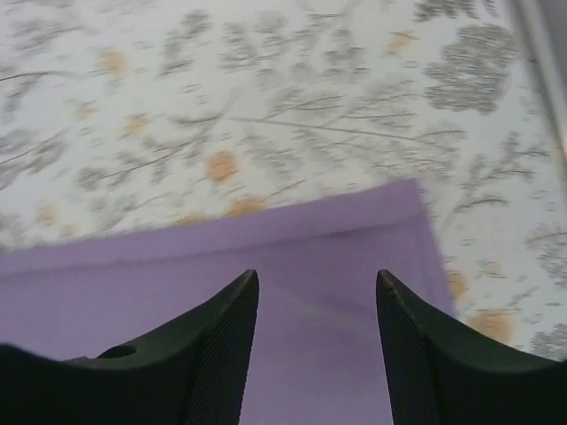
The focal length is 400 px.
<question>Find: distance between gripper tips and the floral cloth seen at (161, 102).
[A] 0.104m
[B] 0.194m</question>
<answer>[B] 0.194m</answer>
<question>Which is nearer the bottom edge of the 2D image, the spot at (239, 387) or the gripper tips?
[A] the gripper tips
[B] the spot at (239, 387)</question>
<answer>[B] the spot at (239, 387)</answer>
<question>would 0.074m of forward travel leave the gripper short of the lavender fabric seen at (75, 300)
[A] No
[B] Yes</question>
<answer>[A] No</answer>
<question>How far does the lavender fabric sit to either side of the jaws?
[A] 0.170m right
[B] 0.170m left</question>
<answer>[B] 0.170m left</answer>
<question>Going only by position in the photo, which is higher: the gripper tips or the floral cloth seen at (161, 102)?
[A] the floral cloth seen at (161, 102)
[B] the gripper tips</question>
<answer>[A] the floral cloth seen at (161, 102)</answer>
